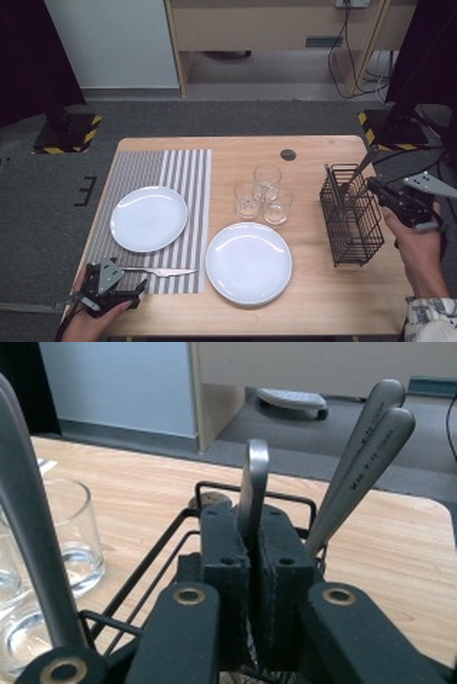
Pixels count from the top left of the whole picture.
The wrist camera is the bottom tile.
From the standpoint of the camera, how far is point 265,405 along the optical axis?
216.6 cm

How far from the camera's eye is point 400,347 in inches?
50.02

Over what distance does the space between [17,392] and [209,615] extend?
1818mm

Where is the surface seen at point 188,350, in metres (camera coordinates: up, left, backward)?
(0.640, 0.159, -1.503)

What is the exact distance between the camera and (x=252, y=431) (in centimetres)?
191.6

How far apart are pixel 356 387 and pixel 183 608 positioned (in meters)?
1.483

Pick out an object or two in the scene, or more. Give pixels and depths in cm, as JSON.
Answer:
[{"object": "handle", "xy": [254, 478], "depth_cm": 8.9}]

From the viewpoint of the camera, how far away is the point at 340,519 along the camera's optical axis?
0.596ft

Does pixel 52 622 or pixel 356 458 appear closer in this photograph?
pixel 52 622

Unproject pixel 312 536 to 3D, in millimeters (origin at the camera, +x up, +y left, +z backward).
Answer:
(-12, -41, -192)

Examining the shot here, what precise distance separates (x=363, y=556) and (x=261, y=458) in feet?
1.031

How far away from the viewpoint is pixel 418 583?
0.347 meters

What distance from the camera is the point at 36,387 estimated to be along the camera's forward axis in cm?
155.9

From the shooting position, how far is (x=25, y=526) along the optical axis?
12.2cm

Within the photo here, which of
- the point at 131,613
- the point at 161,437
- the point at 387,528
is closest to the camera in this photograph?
the point at 131,613

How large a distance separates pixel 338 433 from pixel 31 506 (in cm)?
187.4

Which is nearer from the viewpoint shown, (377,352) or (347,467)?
(347,467)

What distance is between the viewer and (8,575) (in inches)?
11.49
